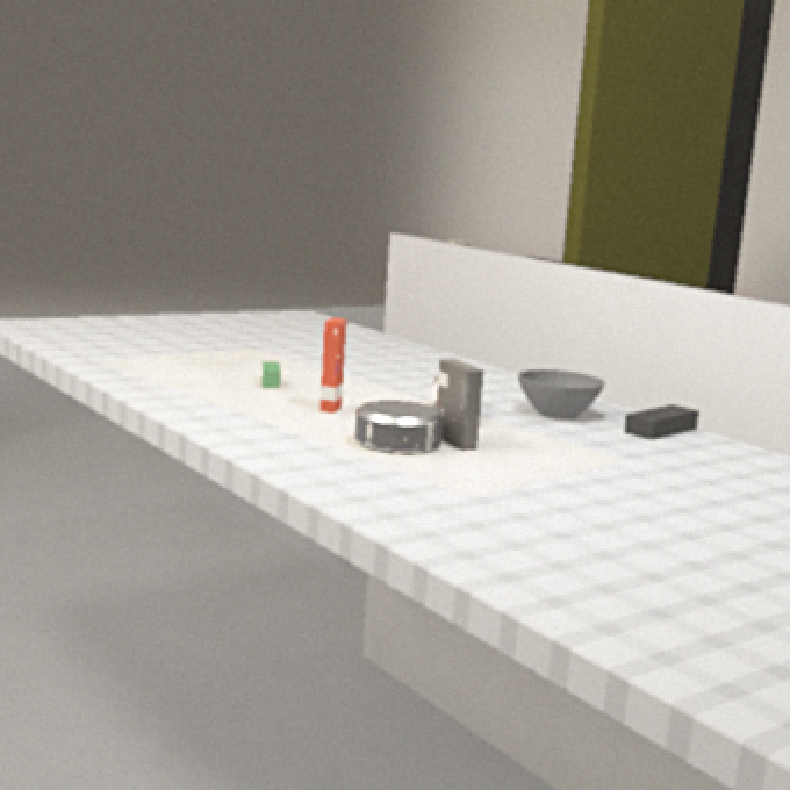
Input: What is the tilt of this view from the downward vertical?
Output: 78 deg
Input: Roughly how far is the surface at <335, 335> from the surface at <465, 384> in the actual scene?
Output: 176 millimeters
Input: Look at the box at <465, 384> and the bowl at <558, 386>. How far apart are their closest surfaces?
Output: 133 millimeters
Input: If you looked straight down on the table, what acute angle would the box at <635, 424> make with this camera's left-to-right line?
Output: 45 deg
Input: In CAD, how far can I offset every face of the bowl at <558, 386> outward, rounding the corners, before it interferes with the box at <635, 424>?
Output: 47 millimeters
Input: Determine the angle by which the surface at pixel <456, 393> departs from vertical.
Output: 1 deg
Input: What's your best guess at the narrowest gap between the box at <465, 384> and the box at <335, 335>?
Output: 124 millimeters
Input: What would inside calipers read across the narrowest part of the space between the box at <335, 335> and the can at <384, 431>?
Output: 82 millimeters
